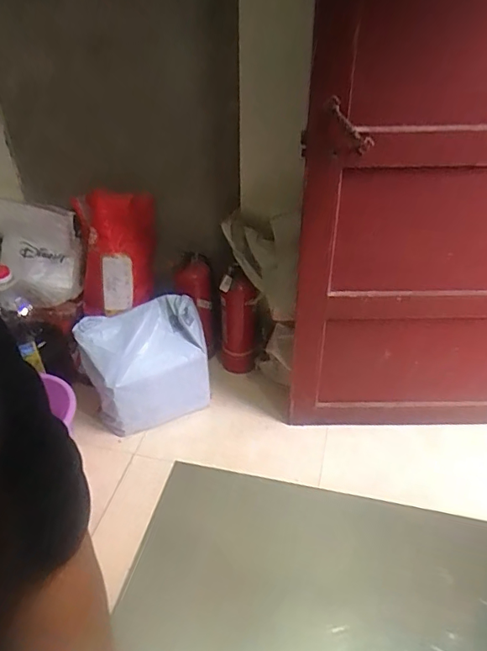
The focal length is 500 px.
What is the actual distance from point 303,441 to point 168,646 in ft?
3.851

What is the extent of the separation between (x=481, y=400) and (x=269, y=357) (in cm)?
69.9

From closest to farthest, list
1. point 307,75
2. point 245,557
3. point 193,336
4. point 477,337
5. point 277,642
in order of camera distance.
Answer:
point 277,642
point 245,557
point 307,75
point 477,337
point 193,336

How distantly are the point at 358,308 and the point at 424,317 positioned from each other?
18.2 centimetres

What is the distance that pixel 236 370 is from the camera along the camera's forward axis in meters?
1.892

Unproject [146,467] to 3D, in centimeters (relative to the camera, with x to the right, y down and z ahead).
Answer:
(-31.7, 46.3, 165.0)

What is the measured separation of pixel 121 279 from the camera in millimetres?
1701

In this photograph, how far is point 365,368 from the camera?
157.3 cm

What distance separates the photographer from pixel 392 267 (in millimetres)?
1418

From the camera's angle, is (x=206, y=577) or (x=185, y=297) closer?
(x=206, y=577)

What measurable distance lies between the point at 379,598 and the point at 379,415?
1176 millimetres

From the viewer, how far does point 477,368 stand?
154.4cm

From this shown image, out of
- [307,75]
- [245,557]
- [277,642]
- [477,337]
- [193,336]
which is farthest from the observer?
[193,336]

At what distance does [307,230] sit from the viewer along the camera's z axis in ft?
4.704

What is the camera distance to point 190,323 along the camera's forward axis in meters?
1.639

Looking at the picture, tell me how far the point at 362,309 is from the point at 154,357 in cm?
64.9

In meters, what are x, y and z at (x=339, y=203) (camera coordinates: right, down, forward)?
(0.241, -0.304, 1.265)

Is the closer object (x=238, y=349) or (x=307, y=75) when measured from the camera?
(x=307, y=75)

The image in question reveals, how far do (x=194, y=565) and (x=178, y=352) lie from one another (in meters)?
1.079

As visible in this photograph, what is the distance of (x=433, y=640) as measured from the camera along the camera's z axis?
49.7 cm

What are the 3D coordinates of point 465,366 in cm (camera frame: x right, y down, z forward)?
(67.8, 12.4, 153.9)

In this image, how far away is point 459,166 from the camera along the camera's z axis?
1.118 metres

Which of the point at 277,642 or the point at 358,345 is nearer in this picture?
the point at 277,642
